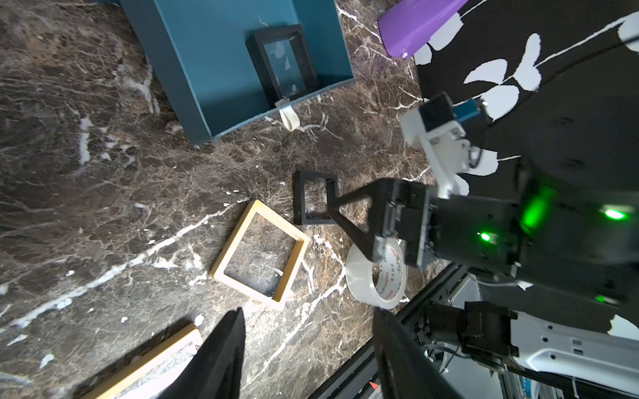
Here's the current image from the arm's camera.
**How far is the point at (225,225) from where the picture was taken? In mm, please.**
Approx. 252 mm

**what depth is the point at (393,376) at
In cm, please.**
Approx. 7.4 cm

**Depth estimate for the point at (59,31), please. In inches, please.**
Approx. 7.6 in

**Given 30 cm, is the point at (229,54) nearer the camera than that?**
Yes

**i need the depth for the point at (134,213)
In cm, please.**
Approx. 20.5 cm

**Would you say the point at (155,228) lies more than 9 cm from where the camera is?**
Yes

